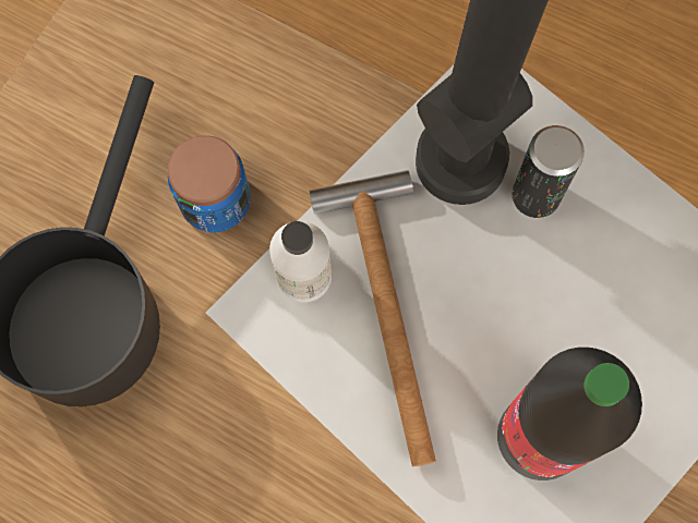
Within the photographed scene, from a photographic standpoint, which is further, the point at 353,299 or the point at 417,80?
the point at 417,80

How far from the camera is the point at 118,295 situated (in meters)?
1.132

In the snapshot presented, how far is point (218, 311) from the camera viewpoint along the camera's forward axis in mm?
1130

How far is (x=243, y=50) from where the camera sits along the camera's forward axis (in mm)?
1219

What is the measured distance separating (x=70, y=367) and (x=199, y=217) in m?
0.210

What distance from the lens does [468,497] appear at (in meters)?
1.072

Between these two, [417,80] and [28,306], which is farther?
[417,80]

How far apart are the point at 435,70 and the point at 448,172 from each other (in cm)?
95.1

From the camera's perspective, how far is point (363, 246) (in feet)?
3.704

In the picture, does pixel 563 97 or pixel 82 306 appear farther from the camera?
pixel 563 97

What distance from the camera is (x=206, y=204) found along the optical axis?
1.073 meters

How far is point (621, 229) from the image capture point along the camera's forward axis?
1.152m

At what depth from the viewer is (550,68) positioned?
2.043 m

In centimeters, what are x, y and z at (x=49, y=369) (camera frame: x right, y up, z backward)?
(-31.7, -11.5, -111.0)

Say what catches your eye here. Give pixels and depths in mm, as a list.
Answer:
- pot [73, 298]: 1132 mm
- can [546, 171]: 1031 mm
- bottle [569, 414]: 830 mm

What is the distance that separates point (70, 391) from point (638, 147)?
1316 millimetres

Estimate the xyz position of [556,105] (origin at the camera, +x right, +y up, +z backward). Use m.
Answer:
(0.232, 0.175, -1.195)

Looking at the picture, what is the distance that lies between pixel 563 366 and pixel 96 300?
1.724ft
